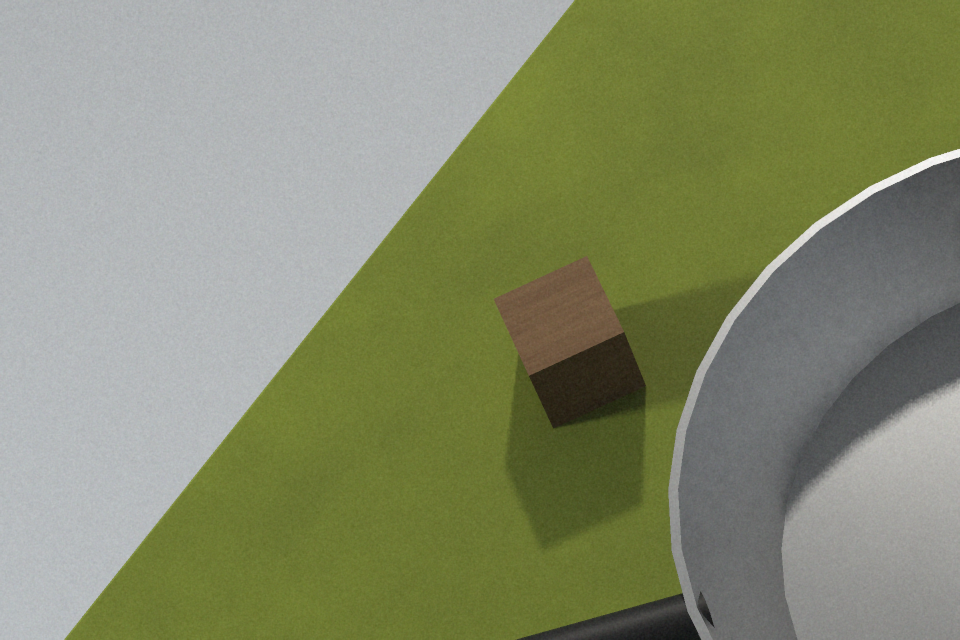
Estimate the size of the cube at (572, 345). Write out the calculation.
Real span ≈ 4.6 cm
Edge pixels: (541, 277), (600, 406)
Apparent span = √((600 − 541)² + (406 − 277)²) = 142 px
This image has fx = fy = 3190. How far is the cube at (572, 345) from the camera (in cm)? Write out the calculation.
Distance from the camera = focal length × real span / apparent span = 3190 × 4.6 / 142 = 103.3 cm
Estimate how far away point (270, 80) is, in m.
2.10
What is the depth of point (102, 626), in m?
1.03
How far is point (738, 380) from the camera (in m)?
0.98
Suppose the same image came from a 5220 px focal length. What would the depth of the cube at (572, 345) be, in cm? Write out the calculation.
Distance from the camera = focal length × real span / apparent span = 5220 × 4.6 / 142 = 169.1 cm
